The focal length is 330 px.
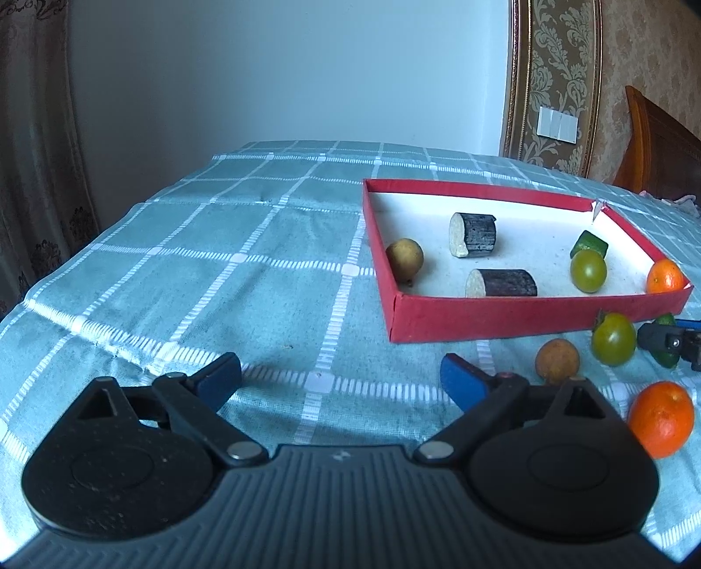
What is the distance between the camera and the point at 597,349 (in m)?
0.149

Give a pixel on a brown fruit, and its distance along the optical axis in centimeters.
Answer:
(557, 361), 13.7 centimeters

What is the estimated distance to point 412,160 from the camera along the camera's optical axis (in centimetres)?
48.4

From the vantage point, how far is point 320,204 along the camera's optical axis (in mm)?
333

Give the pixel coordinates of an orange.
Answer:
(662,418)

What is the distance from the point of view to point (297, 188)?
14.67 inches

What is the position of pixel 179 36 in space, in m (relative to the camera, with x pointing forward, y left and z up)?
(0.573, 0.402, 0.601)

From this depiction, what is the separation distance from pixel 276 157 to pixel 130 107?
21.16 inches

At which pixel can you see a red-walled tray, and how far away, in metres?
(504, 324), 0.164 metres

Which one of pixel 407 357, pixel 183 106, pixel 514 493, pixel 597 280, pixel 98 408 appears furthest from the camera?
pixel 183 106

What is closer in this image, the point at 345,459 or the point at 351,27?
the point at 345,459

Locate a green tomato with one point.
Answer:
[614,339]

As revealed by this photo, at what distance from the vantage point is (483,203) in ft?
1.016

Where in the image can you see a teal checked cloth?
[219, 272]

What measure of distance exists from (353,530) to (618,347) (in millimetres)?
187

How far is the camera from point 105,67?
0.561 m

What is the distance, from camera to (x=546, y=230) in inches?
11.61

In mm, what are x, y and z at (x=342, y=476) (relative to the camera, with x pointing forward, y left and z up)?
(53, 0, -37)

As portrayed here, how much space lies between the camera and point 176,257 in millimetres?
244

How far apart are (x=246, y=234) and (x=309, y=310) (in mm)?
116

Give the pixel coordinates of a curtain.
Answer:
(35, 175)

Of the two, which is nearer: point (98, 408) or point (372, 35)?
point (98, 408)

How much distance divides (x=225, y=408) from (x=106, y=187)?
3.060 feet
